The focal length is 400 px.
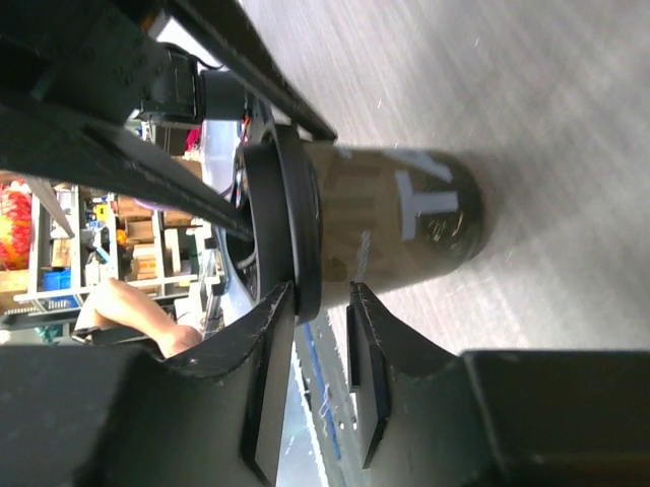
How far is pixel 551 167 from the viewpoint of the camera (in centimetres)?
15.6

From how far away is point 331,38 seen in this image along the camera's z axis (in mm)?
314

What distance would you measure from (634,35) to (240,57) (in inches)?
5.03

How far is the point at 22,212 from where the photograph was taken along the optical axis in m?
3.408

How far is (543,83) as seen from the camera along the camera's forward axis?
0.155 metres

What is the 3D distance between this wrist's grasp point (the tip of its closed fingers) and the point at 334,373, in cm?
24.4

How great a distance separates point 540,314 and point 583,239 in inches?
1.45

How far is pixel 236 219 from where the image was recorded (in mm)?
166

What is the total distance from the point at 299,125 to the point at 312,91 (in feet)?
0.724

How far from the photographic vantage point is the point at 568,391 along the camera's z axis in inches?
1.28

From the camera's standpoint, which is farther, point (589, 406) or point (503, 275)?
point (503, 275)

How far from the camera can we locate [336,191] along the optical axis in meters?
0.144

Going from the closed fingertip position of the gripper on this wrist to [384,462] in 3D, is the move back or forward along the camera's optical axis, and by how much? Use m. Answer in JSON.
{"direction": "back", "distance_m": 0.076}

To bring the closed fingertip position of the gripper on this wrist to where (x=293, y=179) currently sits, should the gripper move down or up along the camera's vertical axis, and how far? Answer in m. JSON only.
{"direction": "up", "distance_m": 0.040}

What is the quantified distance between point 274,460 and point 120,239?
438.4 centimetres

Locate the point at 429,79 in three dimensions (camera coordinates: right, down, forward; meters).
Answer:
(0.056, -0.089, 0.216)

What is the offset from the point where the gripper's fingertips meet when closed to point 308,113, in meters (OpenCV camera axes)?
(-0.004, -0.069, 0.006)

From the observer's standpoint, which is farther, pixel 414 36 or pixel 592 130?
pixel 414 36

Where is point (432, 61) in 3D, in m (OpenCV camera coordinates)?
(0.057, -0.098, 0.212)

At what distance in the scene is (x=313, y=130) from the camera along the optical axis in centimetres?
16.0

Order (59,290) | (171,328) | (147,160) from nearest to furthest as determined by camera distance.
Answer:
(147,160)
(171,328)
(59,290)

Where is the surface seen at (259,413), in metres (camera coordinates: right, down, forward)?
(-0.013, 0.032, 0.075)

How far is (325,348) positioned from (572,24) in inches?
12.31

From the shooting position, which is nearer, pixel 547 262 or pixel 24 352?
pixel 24 352

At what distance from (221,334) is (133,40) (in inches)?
4.84

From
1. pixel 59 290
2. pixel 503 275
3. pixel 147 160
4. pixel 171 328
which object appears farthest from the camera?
pixel 59 290

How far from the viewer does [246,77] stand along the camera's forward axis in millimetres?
138
